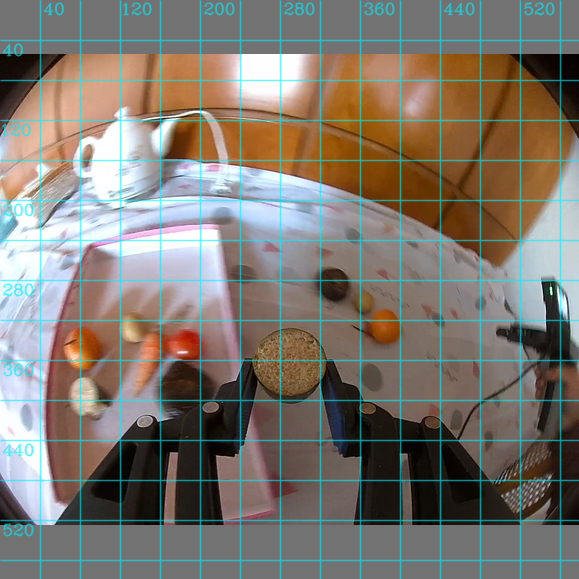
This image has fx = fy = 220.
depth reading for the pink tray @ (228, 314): 18cm
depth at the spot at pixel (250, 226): 31cm
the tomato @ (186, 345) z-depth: 16cm
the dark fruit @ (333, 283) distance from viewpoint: 26cm
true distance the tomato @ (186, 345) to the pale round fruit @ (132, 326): 6cm
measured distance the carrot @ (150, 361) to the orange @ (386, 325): 24cm
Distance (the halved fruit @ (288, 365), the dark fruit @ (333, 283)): 17cm
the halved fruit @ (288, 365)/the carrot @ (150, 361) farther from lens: The carrot
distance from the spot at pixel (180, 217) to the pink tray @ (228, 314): 20cm
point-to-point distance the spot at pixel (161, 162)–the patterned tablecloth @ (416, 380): 56cm
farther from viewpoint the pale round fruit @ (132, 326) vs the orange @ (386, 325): The orange
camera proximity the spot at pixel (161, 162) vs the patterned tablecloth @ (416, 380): The patterned tablecloth @ (416, 380)
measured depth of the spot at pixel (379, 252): 36cm
